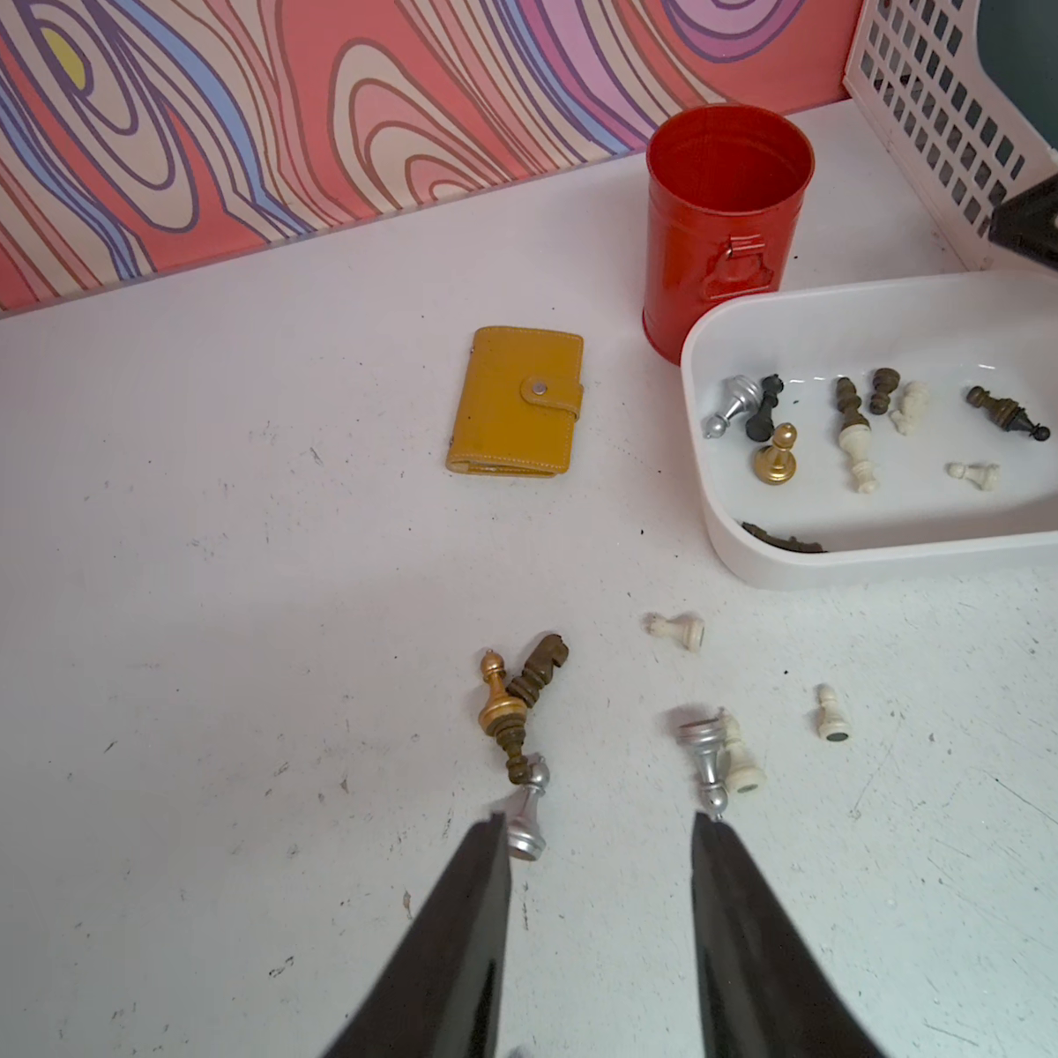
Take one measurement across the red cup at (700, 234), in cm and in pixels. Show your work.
True span ≈ 8.2 cm
Opposite edges: (648, 233), (794, 236)
Span in the image = √((794 − 648)² + (236 − 233)²) = 146 px
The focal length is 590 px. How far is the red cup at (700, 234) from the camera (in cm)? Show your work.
Distance = focal length × true span ÷ span in the image = 590 × 8.2 ÷ 146 = 33.1 cm
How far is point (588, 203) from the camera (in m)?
0.497
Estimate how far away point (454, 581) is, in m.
0.351
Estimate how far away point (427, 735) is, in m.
0.312
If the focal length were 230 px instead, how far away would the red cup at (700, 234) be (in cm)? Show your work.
Distance = focal length × true span ÷ span in the image = 230 × 8.2 ÷ 146 = 12.9 cm
